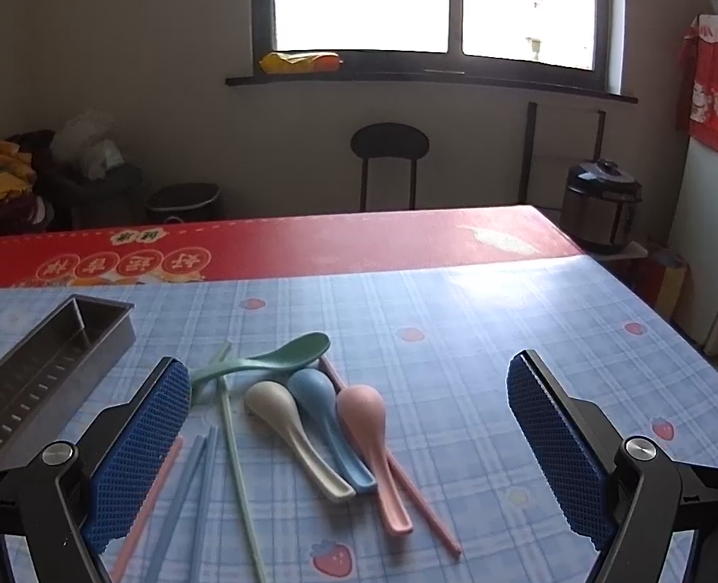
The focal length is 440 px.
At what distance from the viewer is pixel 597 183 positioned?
117.1cm

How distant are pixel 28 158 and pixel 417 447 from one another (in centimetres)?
120.3

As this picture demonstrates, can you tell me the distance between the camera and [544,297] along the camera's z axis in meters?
0.500

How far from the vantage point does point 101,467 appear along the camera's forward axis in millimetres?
69

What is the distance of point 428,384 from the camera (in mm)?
380

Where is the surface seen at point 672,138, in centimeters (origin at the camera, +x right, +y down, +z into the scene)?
(139.2, -62.8, 146.7)

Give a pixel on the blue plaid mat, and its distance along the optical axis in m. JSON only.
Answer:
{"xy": [493, 344], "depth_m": 0.427}

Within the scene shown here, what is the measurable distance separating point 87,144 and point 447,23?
126.3 centimetres

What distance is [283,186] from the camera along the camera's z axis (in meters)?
1.392

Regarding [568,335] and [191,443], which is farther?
[568,335]

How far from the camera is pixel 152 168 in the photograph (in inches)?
50.57

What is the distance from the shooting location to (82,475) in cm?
6.6

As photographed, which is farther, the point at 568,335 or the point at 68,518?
the point at 568,335

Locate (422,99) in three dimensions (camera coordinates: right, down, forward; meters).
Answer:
(0.213, -0.622, 1.319)

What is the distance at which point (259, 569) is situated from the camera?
22.4 cm

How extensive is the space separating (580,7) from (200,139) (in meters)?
1.573

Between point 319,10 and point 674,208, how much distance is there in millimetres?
1774

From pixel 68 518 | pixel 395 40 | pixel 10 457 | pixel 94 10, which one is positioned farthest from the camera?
pixel 395 40
